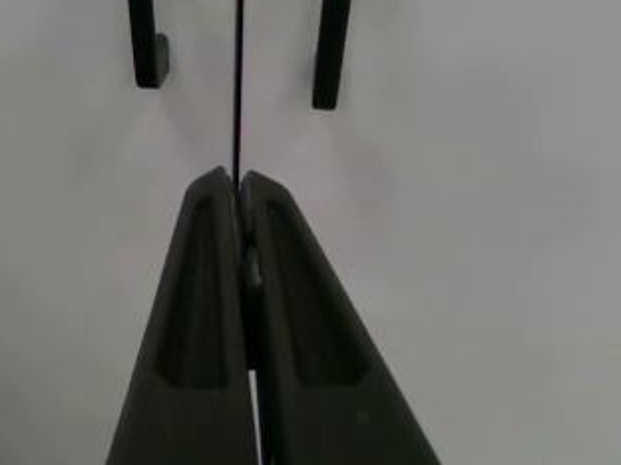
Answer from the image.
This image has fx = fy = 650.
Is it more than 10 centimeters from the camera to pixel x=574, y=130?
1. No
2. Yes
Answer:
2
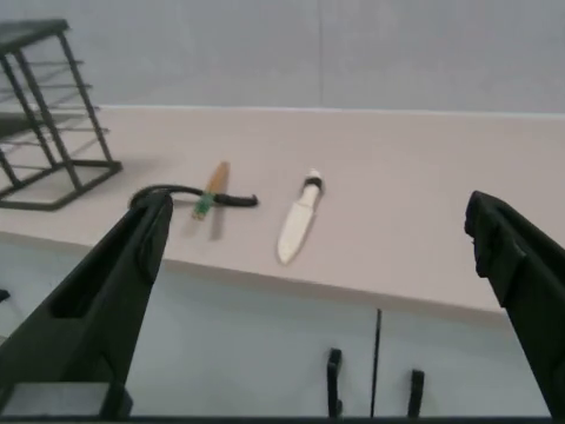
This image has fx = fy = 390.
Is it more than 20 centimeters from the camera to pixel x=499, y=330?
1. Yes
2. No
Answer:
1
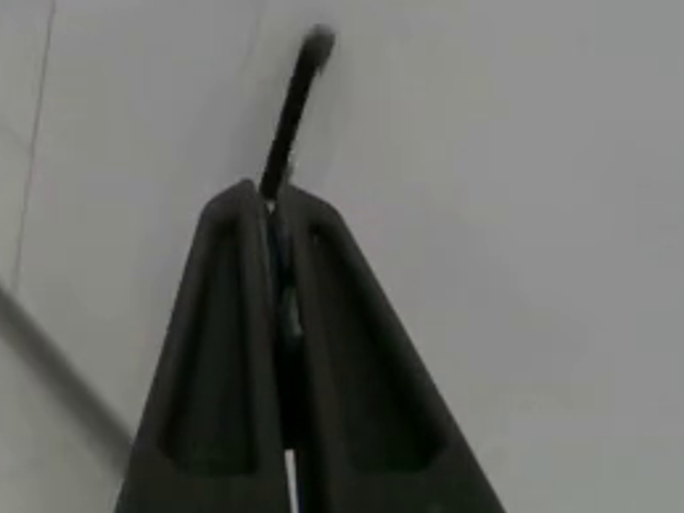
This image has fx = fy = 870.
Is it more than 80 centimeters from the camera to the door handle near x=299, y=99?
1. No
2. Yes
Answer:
1
